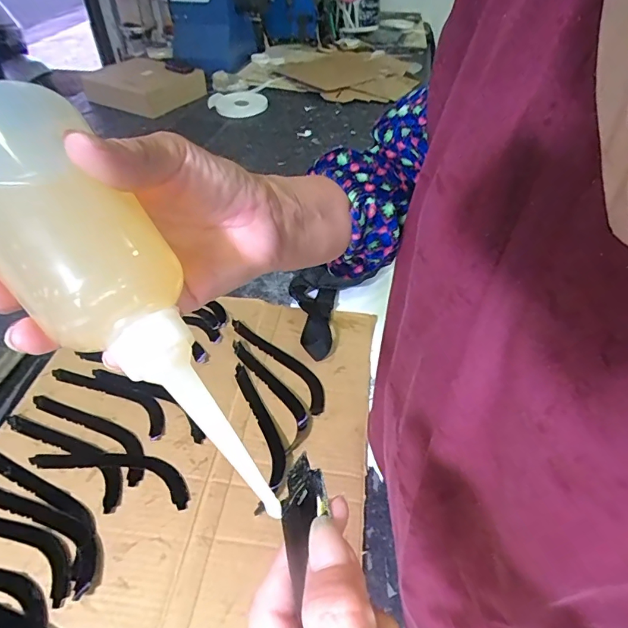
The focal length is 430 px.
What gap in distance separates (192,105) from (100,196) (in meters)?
1.645

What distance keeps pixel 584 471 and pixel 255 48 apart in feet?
6.824

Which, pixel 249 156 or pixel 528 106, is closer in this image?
pixel 528 106

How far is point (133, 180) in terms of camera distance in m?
0.166

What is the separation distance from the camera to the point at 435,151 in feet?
0.872

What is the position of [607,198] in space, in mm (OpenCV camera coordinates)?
(120, -47, 176)

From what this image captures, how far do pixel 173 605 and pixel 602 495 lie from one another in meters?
0.422

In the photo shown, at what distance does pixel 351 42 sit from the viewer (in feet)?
6.613

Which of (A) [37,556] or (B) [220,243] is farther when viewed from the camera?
(A) [37,556]

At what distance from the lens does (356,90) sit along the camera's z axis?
5.138ft

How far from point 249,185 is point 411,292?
141mm

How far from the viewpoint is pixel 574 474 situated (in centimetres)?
18.6

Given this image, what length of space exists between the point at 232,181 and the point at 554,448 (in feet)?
0.633

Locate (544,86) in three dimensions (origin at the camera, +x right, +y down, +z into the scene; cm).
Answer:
(10.3, -10.2, 19.4)

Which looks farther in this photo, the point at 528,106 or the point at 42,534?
the point at 42,534

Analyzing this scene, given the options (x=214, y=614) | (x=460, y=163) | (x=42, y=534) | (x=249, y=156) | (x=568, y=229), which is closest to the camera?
(x=568, y=229)

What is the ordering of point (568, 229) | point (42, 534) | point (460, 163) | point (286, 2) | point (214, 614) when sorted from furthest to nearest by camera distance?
point (286, 2)
point (42, 534)
point (214, 614)
point (460, 163)
point (568, 229)

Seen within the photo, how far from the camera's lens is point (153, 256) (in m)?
0.172

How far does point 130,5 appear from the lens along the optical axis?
66.72 inches

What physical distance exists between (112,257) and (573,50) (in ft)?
0.675

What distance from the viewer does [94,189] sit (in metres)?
0.156

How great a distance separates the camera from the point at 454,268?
0.246 metres

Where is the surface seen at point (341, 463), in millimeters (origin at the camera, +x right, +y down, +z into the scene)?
(34, 190, 547)
